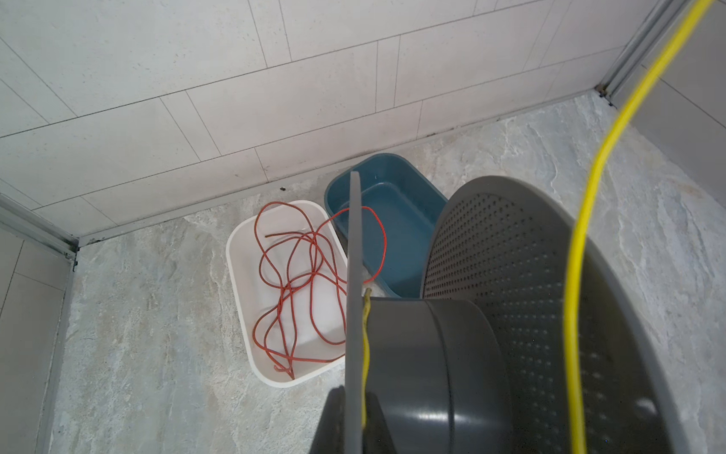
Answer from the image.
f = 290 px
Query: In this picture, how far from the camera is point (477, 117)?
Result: 66.4 cm.
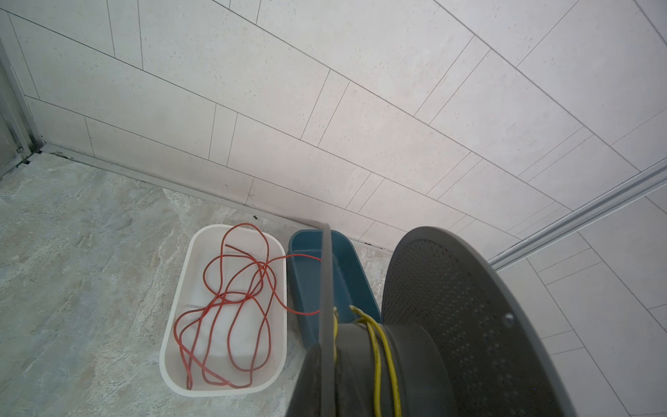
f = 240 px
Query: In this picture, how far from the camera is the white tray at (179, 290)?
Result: 31.8 cm.
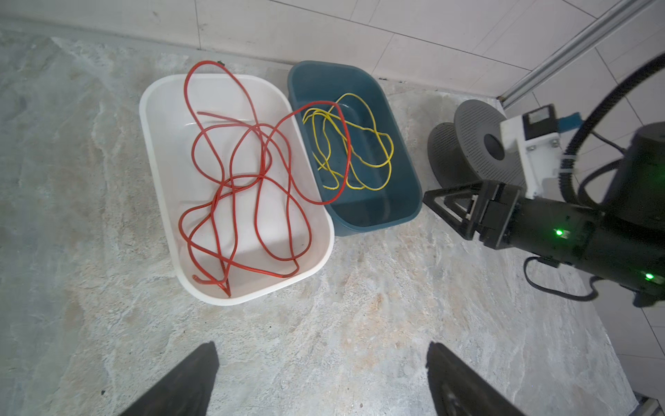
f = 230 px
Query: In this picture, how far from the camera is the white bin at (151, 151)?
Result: 22.5 cm.
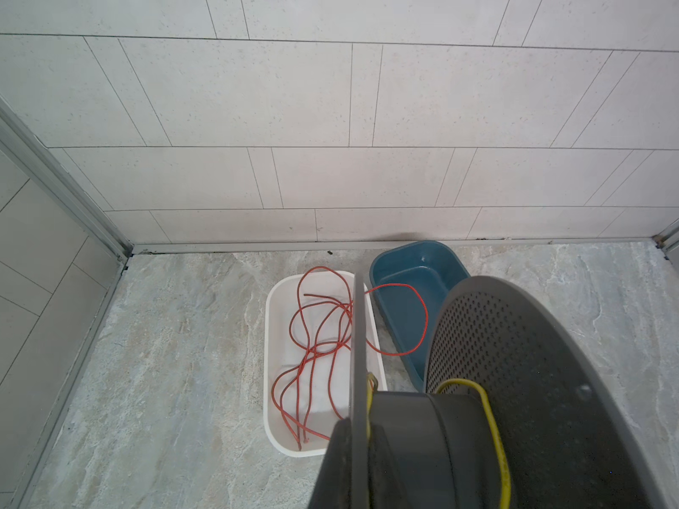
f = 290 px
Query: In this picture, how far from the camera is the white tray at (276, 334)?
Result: 44.6 cm.
